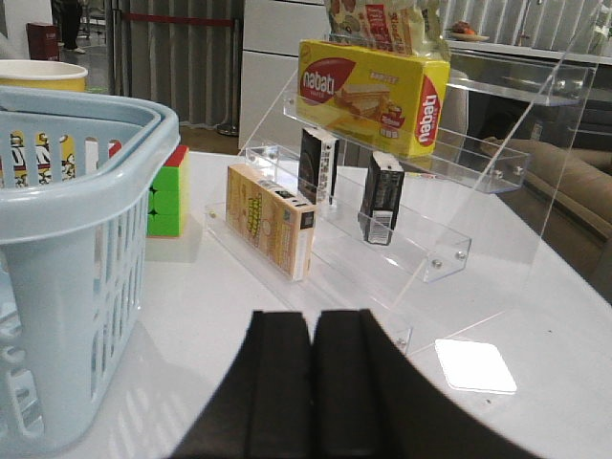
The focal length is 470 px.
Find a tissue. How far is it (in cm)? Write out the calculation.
Position in the image: (382, 196)
Opposite edges: (372, 243), (390, 155)
Size in pixels = √((390 - 372)² + (243 - 155)²) = 90 px
True size ≈ 8.4 cm
Depth = focal length × true size / size in pixels = 470 × 8.4 / 90 = 43.9 cm
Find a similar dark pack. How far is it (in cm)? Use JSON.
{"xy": [316, 165], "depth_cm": 50.4}
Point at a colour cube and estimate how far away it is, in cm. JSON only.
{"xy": [167, 196], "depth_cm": 55.3}
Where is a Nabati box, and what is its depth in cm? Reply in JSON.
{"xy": [373, 91], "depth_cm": 48.3}
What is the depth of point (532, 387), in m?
0.40
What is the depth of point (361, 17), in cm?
52.4
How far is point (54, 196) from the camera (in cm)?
19.9
